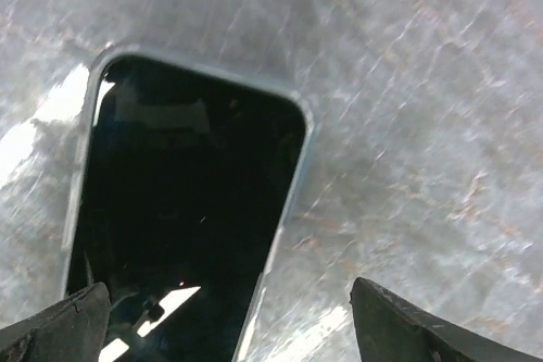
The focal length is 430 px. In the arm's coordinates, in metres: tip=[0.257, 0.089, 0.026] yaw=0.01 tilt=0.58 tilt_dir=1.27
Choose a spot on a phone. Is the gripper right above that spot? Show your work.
Phone: pixel (188, 237)
Spot straight below the gripper: (220, 273)
Error right in the picture ≈ -0.012 m
Error up in the picture ≈ 0.015 m
Picture right, in the arm's axes = (cos(yaw), sin(yaw)) = (cos(0.01), sin(0.01)) = (1.000, 0.010)
Picture up, in the arm's axes = (-sin(yaw), cos(yaw)) = (-0.010, 1.000)
Move = error right × picture right + error up × picture up = -0.012 × (1.000, 0.010) + 0.015 × (-0.010, 1.000) = (-0.012, 0.015) m
New position = tip + move = (0.257, 0.089) + (-0.012, 0.015) = (0.245, 0.104) m
Length of the move = √((-0.012)² + 0.015²) = 0.019 m
Lined up (within 0.02 m)? 0.019 < 0.02, so yes
